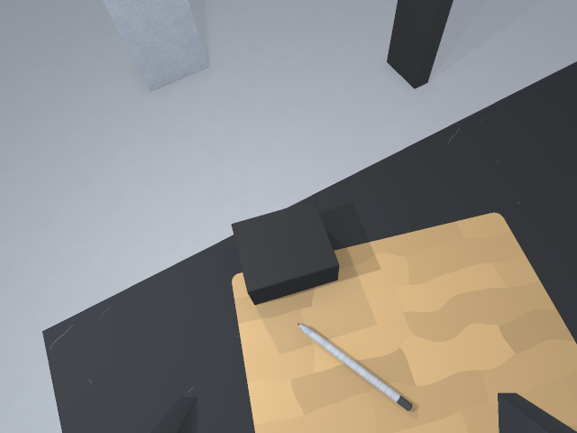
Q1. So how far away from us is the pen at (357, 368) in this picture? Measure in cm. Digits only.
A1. 39.6

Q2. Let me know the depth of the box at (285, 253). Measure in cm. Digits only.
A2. 41.9

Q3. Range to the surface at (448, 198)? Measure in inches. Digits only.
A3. 19.4

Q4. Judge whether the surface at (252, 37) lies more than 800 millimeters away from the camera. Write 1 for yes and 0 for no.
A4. 1

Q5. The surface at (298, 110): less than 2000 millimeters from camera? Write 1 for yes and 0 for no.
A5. 1

